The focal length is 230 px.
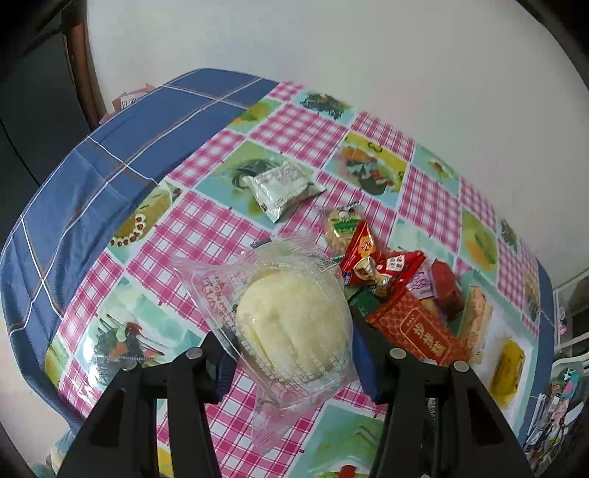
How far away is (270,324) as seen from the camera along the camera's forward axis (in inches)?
3.54

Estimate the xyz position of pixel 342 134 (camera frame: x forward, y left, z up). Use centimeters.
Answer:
(33.7, -8.2, 19.8)

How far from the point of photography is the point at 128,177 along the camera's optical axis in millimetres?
244

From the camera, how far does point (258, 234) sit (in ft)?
0.790

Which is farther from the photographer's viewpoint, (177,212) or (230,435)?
(177,212)

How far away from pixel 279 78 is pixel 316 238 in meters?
0.414

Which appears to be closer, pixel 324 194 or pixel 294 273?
pixel 294 273

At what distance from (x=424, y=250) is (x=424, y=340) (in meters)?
0.146

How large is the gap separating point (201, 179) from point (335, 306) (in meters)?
0.240

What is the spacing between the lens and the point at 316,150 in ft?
1.024

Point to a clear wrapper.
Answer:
[291,324]

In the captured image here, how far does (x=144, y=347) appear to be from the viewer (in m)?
0.168

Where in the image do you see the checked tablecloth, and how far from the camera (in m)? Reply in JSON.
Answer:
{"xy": [206, 228], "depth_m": 0.234}

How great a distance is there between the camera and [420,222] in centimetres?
29.3

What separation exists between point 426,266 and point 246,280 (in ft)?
0.710

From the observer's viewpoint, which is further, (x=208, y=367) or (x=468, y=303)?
(x=468, y=303)

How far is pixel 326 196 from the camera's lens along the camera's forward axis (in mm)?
282

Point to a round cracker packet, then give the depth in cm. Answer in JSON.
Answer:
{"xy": [341, 228], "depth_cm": 24.1}

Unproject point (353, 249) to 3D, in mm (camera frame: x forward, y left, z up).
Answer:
(206, -56, 3)

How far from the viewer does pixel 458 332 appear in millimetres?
201

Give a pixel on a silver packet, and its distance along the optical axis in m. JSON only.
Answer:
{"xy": [282, 189], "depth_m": 0.251}
